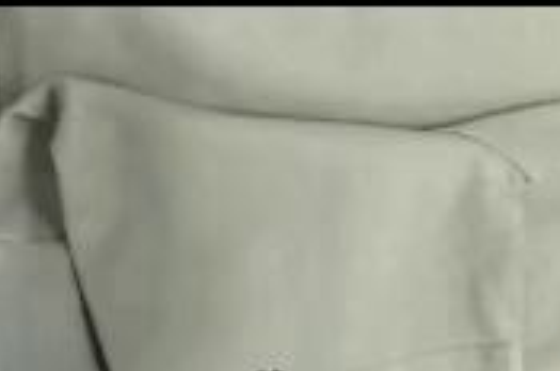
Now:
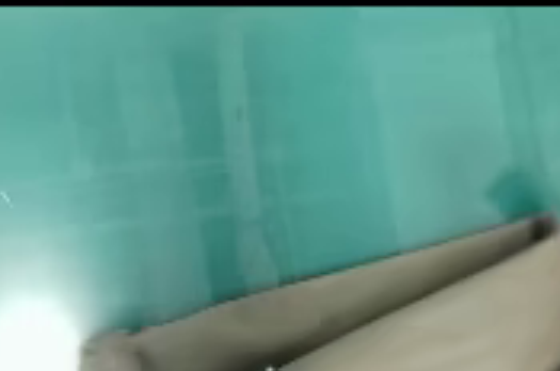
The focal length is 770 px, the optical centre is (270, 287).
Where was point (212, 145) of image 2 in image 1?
out of view
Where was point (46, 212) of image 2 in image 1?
out of view
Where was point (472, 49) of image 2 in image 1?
out of view
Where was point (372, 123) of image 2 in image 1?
out of view
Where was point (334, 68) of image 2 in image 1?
out of view
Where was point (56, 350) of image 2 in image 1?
out of view
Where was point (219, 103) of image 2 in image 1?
out of view
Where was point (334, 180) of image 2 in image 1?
out of view
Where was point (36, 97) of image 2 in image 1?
out of view
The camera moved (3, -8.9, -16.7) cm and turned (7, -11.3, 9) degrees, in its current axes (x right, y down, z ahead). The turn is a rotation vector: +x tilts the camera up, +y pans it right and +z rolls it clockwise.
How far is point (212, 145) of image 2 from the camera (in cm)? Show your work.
Match in image 1: out of view, so can't triangulate
Depth ≈ 50.9 cm
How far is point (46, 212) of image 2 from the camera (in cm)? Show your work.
Match in image 1: out of view, so can't triangulate
Depth ≈ 48.8 cm
